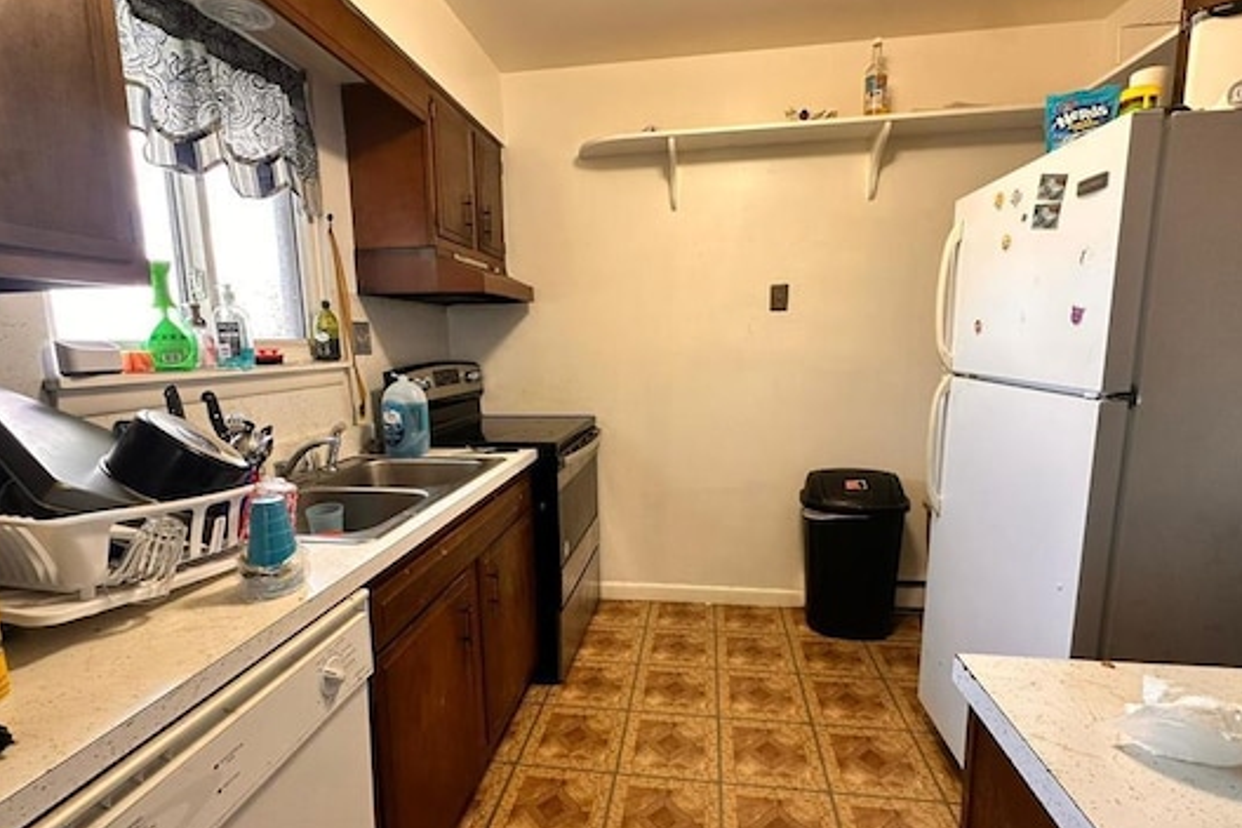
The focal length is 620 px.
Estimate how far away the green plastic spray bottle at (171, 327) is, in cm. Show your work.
Opposite edges: (151, 261), (191, 370)
Actual size ~ 26.1 cm
Size in pixels = sqrt((191 - 151)**2 + (370 - 261)**2) = 116 px
Depth = focal length * actual size / size in pixels = 620 * 26.1 / 116 = 139.5 cm
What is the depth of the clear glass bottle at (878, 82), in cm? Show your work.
Opposite edges: (877, 39), (877, 115)
Actual size ~ 29.6 cm
Size in pixels = 115 - 39 = 76 px
Depth = focal length * actual size / size in pixels = 620 * 29.6 / 76 = 241.5 cm
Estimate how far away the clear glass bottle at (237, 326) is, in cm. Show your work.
Opposite edges: (229, 284), (238, 369)
Actual size ~ 21.9 cm
Size in pixels = sqrt((238 - 229)**2 + (369 - 284)**2) = 85 px
Depth = focal length * actual size / size in pixels = 620 * 21.9 / 85 = 159.7 cm
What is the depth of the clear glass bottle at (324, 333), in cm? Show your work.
Opposite edges: (323, 299), (327, 360)
Actual size ~ 19.3 cm
Size in pixels = sqrt((327 - 323)**2 + (360 - 299)**2) = 61 px
Depth = focal length * actual size / size in pixels = 620 * 19.3 / 61 = 196.2 cm
